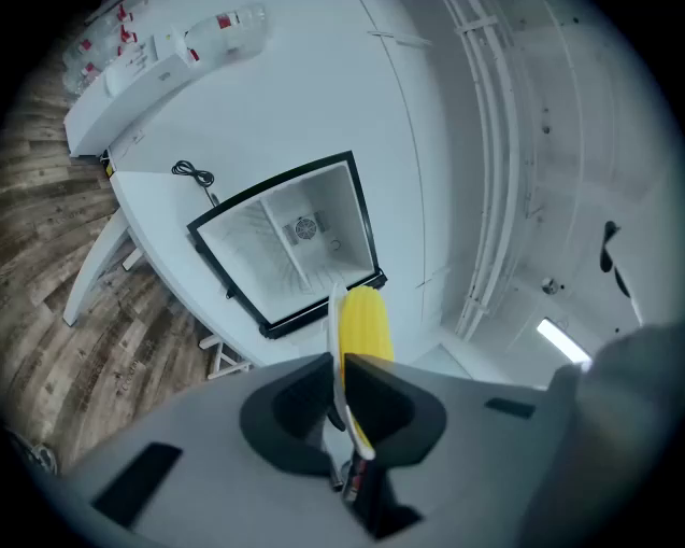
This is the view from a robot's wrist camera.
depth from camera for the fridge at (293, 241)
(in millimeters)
615 mm
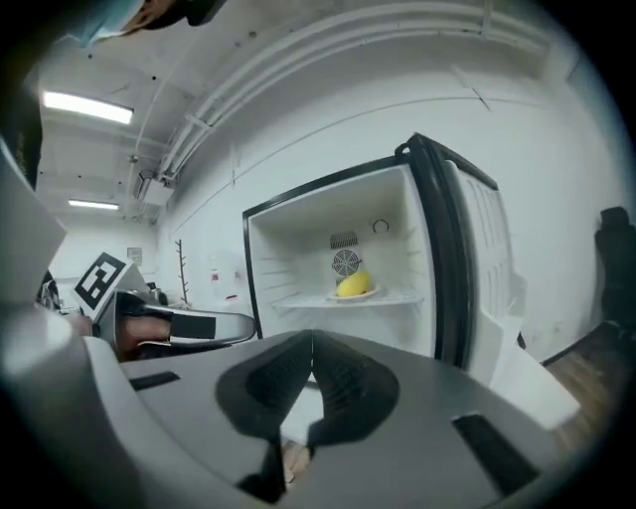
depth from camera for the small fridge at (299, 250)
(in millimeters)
525 mm
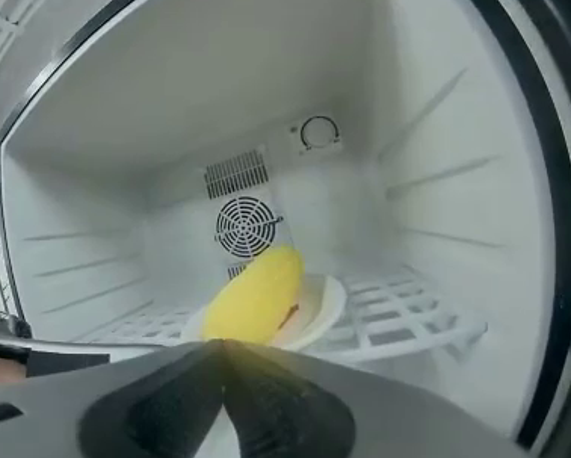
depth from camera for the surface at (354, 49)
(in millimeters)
172 mm
